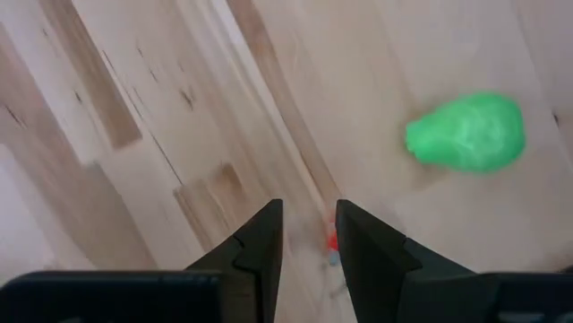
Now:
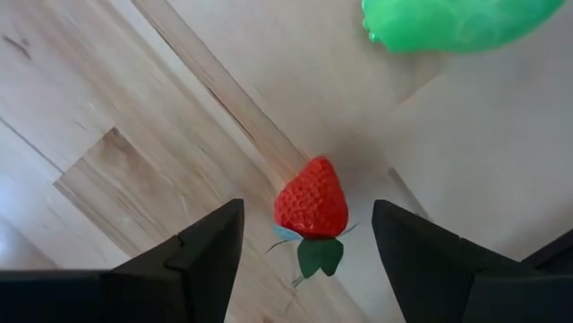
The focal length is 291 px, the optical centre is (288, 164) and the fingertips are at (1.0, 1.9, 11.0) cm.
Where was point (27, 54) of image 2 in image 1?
[191, 104]
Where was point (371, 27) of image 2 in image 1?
[409, 143]
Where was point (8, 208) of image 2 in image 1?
[131, 200]
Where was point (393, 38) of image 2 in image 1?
[422, 152]
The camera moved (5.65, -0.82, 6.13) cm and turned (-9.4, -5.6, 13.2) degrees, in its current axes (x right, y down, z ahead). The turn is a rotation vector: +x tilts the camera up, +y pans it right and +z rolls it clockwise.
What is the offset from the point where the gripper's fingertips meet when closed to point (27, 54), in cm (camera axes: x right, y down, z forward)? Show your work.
Match in image 1: (191, 104)
Lens distortion: small
Corrected for the turn = (191, 104) rotated by (9.4, 5.6, -13.2) degrees = (202, 76)
Parallax in x = 202 - 27 = 175 px
Pixels from centre = 202 - 288 = -86 px
Depth = (focal length * move right - pixels from centre * move ahead) / parallax = (291 * 5.65 - (-86) * 6.13) / 175 = (1644.15 - (-527.18)) / 175 = 2171.33 / 175 = 12.4 cm
Right of the camera: about -11.3 cm
Down from the camera: about -4.7 cm
Offset = (right, down, depth) - fingertips = (-11.3, -4.7, 12.4) - (1.0, 1.9, 11.0) = (-12.3, -6.6, 1.4) cm
Between the fingers? no
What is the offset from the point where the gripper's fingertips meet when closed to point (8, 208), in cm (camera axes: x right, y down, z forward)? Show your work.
Match in image 1: (131, 200)
Lens distortion: small
Corrected for the turn = (131, 200) rotated by (9.4, 5.6, -13.2) degrees = (174, 182)
Parallax in x = 174 - 8 = 166 px
Pixels from centre = 174 - 288 = -114 px
Depth = (focal length * move right - pixels from centre * move ahead) / parallax = (291 * 5.65 - (-114) * 6.13) / 166 = (1644.15 - (-698.82)) / 166 = 2342.97 / 166 = 14.1 cm
Right of the camera: about -13.8 cm
Down from the camera: about 2.2 cm
Offset = (right, down, depth) - fingertips = (-13.8, 2.2, 14.1) - (1.0, 1.9, 11.0) = (-14.8, 0.3, 3.1) cm
Between the fingers? no
